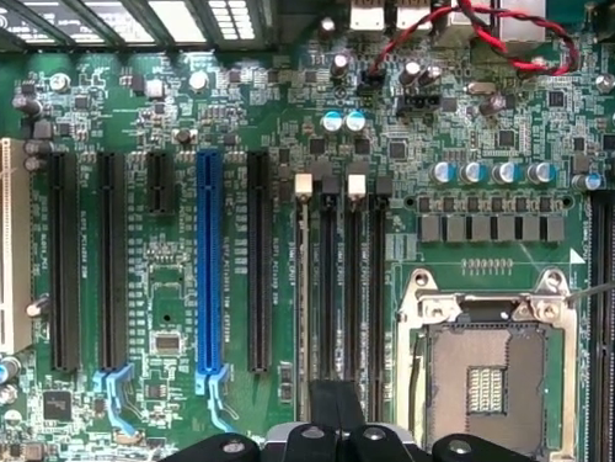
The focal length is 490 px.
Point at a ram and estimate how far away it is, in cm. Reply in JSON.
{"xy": [303, 292], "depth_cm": 20.3}
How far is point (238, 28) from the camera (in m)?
0.179
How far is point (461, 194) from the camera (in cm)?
20.3
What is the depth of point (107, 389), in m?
0.190
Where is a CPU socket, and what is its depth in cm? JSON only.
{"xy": [490, 371], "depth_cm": 20.4}
